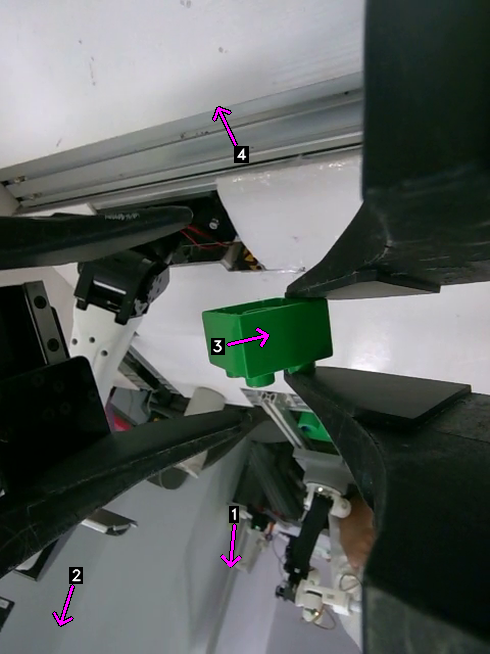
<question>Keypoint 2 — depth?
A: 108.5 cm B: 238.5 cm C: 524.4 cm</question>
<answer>B</answer>
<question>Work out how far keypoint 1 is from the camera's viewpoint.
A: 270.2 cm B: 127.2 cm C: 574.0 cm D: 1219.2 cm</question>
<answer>A</answer>
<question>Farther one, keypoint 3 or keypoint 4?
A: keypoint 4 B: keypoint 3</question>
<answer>A</answer>
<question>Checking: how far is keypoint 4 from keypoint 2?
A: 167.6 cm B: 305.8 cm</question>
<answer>B</answer>
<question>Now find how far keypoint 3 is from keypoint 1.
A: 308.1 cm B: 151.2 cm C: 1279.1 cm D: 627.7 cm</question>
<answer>A</answer>
